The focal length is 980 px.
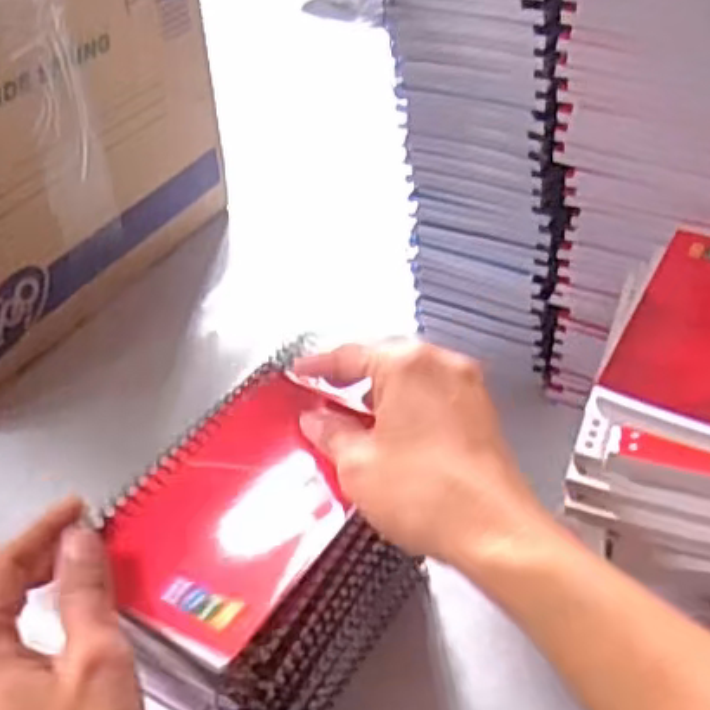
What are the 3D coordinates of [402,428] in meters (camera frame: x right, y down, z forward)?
(0.018, 0.027, 0.359)

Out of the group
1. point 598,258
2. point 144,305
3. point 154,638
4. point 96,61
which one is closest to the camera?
point 154,638

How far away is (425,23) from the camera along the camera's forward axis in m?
0.482

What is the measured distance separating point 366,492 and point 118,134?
35.6 cm

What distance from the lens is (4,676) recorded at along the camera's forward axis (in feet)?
1.060

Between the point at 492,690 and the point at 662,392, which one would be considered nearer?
the point at 662,392

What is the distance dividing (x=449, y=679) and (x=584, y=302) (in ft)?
0.676

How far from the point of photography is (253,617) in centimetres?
35.8

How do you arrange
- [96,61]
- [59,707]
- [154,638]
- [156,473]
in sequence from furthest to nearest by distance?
[96,61], [156,473], [154,638], [59,707]

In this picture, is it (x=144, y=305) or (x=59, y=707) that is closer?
(x=59, y=707)

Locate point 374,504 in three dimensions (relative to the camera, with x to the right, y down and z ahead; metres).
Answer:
(0.007, 0.054, 0.359)

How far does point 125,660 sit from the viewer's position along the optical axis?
1.087 ft

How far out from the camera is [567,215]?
50.5 cm

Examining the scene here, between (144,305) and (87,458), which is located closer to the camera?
(87,458)

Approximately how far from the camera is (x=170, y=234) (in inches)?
27.34

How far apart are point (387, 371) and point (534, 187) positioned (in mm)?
190

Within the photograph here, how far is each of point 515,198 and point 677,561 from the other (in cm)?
22.7

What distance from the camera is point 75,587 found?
35.3 centimetres

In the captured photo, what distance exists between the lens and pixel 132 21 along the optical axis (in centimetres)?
60.1

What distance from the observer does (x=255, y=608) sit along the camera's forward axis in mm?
360

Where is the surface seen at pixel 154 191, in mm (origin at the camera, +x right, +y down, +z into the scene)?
(-136, -112, 669)

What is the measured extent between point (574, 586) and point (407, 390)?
9.6 cm

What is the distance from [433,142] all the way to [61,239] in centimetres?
24.1
